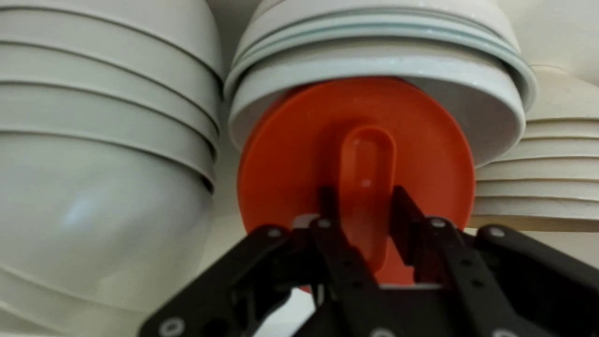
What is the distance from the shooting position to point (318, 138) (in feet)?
0.53

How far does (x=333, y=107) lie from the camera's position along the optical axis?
155 mm

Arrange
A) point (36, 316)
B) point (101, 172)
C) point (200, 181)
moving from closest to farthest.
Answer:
point (36, 316) < point (101, 172) < point (200, 181)

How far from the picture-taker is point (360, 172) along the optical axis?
0.16 metres

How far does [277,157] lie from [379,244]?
6.5cm

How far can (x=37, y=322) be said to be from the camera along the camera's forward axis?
0.405ft

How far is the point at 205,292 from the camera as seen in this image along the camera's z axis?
0.300 ft

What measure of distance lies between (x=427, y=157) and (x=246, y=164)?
8.8 centimetres

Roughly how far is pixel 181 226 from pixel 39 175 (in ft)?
0.21

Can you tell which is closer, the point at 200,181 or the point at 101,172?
the point at 101,172

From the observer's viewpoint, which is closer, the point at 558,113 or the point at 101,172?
the point at 101,172

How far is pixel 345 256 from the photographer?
3.92 inches

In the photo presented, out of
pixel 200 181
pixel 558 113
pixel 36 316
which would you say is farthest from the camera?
pixel 558 113

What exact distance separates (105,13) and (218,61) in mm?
70

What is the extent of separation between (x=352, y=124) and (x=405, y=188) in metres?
0.05

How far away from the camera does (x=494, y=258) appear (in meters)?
0.12

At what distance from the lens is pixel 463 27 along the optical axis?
14.3 cm

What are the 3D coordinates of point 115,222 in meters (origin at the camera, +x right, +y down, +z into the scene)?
(-0.078, 0.022, 0.144)

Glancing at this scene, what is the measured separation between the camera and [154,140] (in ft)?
0.53

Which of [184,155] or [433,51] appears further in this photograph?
[184,155]

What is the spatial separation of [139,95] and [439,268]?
0.15 metres

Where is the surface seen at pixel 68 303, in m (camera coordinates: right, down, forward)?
(-0.087, 0.050, 0.129)

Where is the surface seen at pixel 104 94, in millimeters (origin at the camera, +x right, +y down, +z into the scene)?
(-87, -33, 152)
